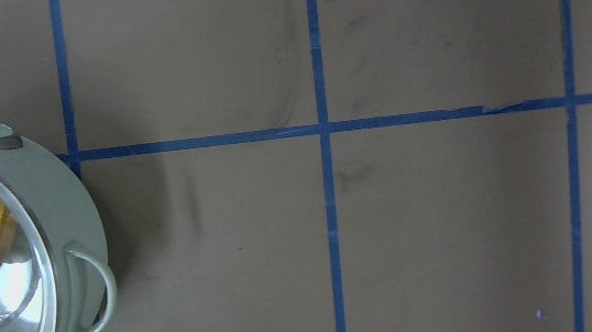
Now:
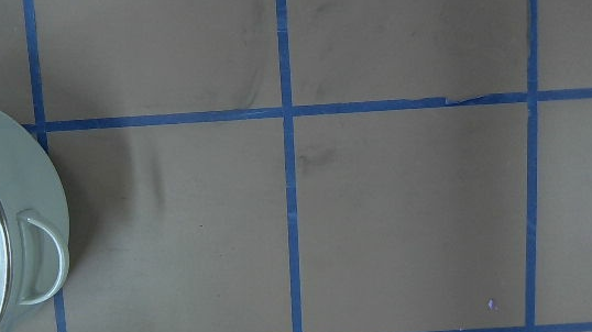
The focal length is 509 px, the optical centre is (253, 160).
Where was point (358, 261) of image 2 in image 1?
[402, 277]
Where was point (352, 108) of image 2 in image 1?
[389, 121]
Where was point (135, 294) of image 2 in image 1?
[176, 322]
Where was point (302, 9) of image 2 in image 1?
[333, 25]
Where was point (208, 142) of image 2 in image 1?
[244, 163]
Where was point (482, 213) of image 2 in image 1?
[526, 222]
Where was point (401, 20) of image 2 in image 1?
[433, 31]
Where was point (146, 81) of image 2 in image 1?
[179, 105]
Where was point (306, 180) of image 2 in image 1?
[345, 197]
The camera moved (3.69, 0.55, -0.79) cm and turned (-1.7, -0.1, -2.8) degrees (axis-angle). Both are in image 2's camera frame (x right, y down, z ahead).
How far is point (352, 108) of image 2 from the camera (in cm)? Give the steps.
Same point in image 1: (389, 121)
Lens distortion: small
With the camera's turn undone = (389, 121) rotated by (1.7, 0.1, 2.8) degrees = (392, 112)
Shift in x = 392 - 352 = 40 px
Pixels from centre = 392 - 253 = 139 px
Depth = (focal length * move right - pixels from centre * move ahead) / shift = (509 * 3.69 - 139 * (-0.79)) / 40 = (1878.21 - (-109.81)) / 40 = 1988.02 / 40 = 49.7 cm
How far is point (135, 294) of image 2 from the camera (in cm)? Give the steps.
Same point in image 1: (176, 322)
Lens distortion: small
With the camera's turn undone = (176, 322) rotated by (1.7, 0.1, 2.8) degrees = (170, 302)
Shift in x = 170 - 135 = 35 px
Pixels from centre = 170 - 253 = -83 px
Depth = (focal length * move right - pixels from centre * move ahead) / shift = (509 * 3.69 - (-83) * (-0.79)) / 35 = (1878.21 - 65.57) / 35 = 1812.64 / 35 = 51.8 cm
